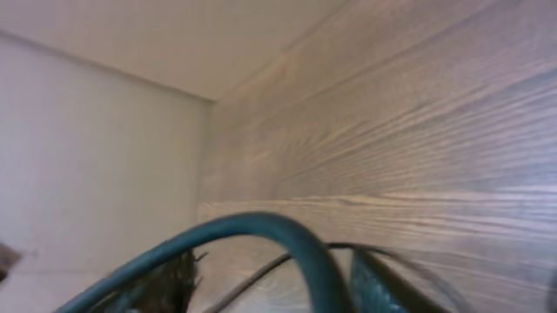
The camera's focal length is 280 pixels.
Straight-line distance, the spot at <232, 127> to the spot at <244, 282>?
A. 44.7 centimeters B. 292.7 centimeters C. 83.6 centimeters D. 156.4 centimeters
A
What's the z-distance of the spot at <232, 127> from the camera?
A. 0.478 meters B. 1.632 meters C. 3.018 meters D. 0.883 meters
D
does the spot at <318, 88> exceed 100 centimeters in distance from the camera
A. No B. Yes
A
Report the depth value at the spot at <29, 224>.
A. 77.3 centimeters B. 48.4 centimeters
A
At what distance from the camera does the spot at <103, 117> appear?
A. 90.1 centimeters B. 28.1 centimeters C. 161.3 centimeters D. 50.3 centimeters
A
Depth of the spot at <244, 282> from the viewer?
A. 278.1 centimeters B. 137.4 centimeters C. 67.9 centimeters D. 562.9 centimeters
C
